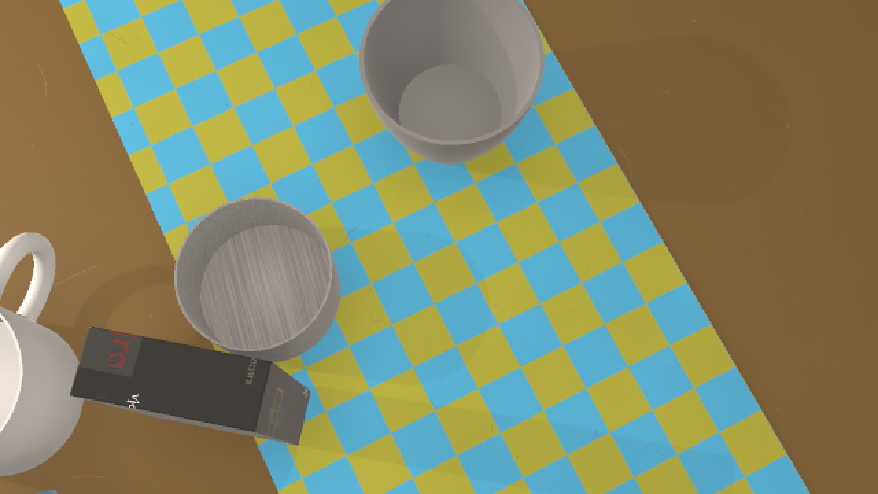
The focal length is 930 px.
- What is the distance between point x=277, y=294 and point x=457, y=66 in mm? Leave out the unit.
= 159
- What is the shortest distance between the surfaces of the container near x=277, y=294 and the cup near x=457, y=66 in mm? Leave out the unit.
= 57
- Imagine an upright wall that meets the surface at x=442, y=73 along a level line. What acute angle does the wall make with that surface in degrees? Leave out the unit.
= 89
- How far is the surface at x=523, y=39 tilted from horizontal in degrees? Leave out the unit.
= 82
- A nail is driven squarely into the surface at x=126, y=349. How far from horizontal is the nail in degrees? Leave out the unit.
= 90
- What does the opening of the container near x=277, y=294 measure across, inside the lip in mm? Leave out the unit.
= 73
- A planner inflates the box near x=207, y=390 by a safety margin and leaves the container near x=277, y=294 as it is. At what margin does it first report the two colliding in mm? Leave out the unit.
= 9
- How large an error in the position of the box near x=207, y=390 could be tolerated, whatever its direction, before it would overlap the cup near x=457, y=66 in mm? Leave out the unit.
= 123
